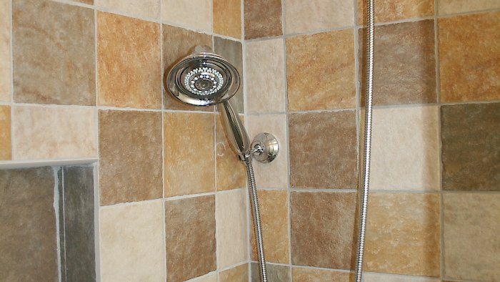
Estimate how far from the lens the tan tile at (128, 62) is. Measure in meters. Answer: Roughly 1.285 m from the viewpoint.
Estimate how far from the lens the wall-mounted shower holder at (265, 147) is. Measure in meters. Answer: Roughly 1.507 m from the viewpoint.
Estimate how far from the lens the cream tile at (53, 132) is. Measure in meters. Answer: Roughly 1.175 m from the viewpoint.
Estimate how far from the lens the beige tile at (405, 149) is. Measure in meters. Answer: Roughly 1.376 m from the viewpoint.
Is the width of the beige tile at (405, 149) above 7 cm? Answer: yes
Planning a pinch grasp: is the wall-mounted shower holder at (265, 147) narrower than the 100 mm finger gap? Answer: yes
